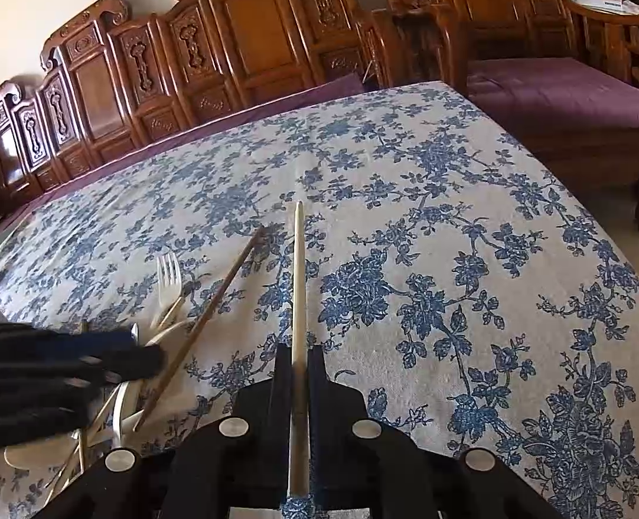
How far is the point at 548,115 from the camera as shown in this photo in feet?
1.968

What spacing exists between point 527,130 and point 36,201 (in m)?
1.897

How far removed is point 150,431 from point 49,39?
5.622 feet

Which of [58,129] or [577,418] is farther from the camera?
[58,129]

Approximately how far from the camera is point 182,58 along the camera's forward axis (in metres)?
1.111

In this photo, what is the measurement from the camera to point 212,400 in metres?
0.203

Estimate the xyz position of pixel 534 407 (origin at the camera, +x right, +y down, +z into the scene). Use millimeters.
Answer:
(108, 72, 148)

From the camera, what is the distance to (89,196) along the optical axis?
23.59 inches

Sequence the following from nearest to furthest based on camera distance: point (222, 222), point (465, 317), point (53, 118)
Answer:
point (465, 317)
point (222, 222)
point (53, 118)

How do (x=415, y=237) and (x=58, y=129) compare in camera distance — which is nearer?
(x=415, y=237)

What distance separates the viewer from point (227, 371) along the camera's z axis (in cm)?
21.8

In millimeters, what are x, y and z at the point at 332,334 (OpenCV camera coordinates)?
(8, 46, 220)

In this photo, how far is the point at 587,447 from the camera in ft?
0.397

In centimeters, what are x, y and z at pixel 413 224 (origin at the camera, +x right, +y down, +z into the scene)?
(7.5, -2.8, 28.1)

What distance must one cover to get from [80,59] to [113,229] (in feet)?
4.098

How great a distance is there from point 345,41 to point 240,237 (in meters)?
1.029

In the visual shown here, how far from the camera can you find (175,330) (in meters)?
0.254

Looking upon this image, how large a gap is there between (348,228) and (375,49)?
704 mm

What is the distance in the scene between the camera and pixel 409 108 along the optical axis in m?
0.479

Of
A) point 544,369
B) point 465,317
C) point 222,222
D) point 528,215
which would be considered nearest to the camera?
point 544,369

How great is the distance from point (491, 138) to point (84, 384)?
0.419 metres

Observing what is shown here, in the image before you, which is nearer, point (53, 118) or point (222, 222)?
point (222, 222)

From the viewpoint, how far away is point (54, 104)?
1192 mm
